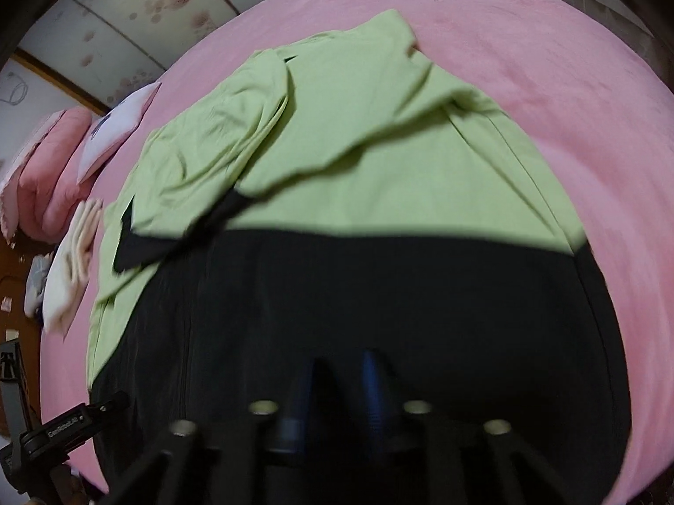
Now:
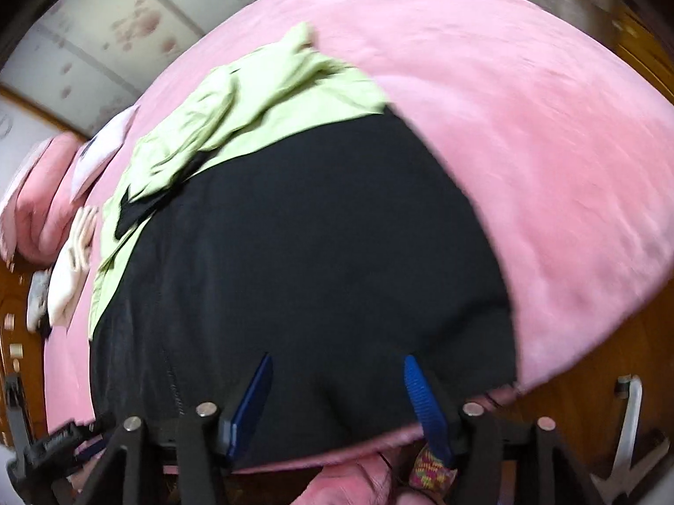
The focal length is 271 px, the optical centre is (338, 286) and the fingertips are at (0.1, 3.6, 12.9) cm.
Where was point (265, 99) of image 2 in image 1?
[365, 132]
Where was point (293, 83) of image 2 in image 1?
[413, 112]
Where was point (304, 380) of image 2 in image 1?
out of view
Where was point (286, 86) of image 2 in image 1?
[402, 114]
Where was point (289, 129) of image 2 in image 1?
[418, 218]
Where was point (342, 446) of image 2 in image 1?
out of view
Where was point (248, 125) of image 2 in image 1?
[325, 169]
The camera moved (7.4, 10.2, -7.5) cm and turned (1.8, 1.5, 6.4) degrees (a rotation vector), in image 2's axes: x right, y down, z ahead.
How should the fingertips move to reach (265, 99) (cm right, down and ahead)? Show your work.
Same point in image 1: (365, 132)
Lens distortion: too large to triangulate
Depth by eye ≈ 22.5 cm
Right of the camera ≈ -7.6 cm
Down from the camera ≈ -19.4 cm
Offset = (right, down, depth) - fingertips = (-7.6, -19.4, 22.5) - (0.1, 3.6, 12.9) = (-7.7, -23.0, 9.6) cm
Would closing now pinch that exact spot? no
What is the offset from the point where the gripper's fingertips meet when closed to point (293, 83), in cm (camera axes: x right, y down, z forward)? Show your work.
Same point in image 1: (413, 112)
Lens distortion: too large to triangulate
Depth by eye ≈ 21.1 cm
Right of the camera ≈ -4.5 cm
Down from the camera ≈ -20.3 cm
Offset = (right, down, depth) - fingertips = (-4.5, -20.3, 21.1) - (0.1, 3.6, 12.9) = (-4.6, -23.9, 8.2) cm
Would closing now pinch that exact spot? no
